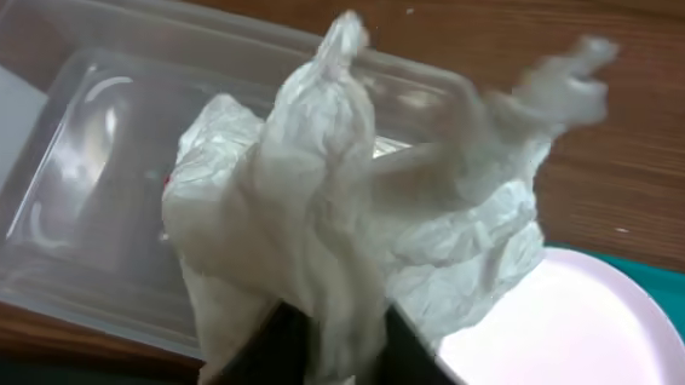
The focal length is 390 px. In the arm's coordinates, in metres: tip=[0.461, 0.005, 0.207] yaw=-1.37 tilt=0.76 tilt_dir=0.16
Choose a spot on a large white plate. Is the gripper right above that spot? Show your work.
Large white plate: pixel (577, 329)
Going straight down, the gripper lands at: (334, 307)
Gap right in the image ≈ 0.187 m
Gap up in the image ≈ -0.023 m
Image right, in the arm's axes = (cos(yaw), sin(yaw)) = (cos(-1.37), sin(-1.37)) = (0.199, -0.980)
Image up, in the arm's axes = (-sin(yaw), cos(yaw)) = (0.980, 0.199)
Move = gap right * image right + gap up * image up = 0.187 * (0.199, -0.980) + (-0.023) * (0.980, 0.199) = (0.015, -0.188) m
Goal = tip + move = (0.461, 0.005) + (0.015, -0.188) = (0.476, -0.183) m
Distance to move = sqrt(0.015^2 + (-0.188)^2) = 0.189 m
Lined up (within 0.02 m)? 0.189 >= 0.02, so no
